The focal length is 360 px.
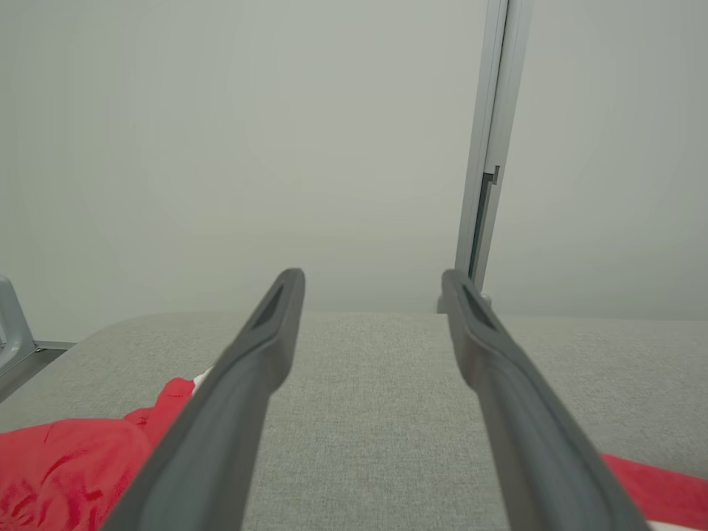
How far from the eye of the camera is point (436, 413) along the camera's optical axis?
0.29 m

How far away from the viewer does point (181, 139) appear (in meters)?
0.67

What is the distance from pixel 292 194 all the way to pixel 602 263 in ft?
2.06

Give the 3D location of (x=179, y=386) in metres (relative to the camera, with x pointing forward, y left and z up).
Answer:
(0.300, 0.138, -0.096)

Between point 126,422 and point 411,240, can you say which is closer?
point 126,422

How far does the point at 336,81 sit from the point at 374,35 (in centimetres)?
9.3

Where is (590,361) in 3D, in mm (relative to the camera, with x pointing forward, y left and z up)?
(340, -232, -95)

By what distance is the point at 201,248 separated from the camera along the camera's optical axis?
2.474 feet

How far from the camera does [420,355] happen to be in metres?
0.36

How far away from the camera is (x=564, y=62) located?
0.55 metres

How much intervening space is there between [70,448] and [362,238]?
0.54 meters

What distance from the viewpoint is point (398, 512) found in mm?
220

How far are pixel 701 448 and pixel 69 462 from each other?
42.8 centimetres

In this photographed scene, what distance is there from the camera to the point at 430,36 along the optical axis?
0.56m

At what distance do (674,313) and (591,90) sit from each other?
0.52 m

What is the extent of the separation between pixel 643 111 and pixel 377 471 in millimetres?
706

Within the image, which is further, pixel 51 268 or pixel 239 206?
pixel 51 268

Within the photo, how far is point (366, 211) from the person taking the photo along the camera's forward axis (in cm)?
69.0

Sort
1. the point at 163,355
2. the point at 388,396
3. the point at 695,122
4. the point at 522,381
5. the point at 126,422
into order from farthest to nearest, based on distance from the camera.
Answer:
the point at 695,122, the point at 163,355, the point at 388,396, the point at 126,422, the point at 522,381

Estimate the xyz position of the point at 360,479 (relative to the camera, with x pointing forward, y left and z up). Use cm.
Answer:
(24.1, -0.4, -14.1)

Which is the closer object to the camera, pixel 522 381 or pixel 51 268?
pixel 522 381

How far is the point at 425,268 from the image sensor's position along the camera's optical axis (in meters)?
0.73

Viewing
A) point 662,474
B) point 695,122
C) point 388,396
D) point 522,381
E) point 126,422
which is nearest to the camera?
point 522,381
